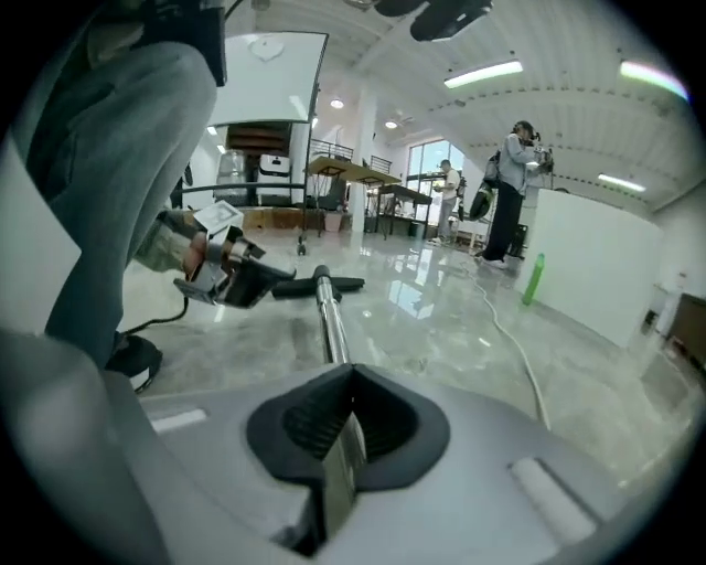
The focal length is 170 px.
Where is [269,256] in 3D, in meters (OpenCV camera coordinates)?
(-0.137, -0.041, 0.251)

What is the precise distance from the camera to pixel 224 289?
241 millimetres

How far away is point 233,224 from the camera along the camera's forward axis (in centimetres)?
24.1

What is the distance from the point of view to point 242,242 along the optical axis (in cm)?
24.2

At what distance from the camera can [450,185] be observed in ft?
8.712

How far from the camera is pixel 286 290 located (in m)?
0.408

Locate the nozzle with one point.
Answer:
(320,286)

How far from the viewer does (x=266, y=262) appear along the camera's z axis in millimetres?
243

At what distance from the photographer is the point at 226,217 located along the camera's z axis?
0.241 m

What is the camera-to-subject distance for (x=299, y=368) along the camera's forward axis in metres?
0.222

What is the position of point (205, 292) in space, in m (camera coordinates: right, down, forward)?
(-0.238, 0.018, 0.215)

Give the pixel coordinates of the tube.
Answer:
(332,324)
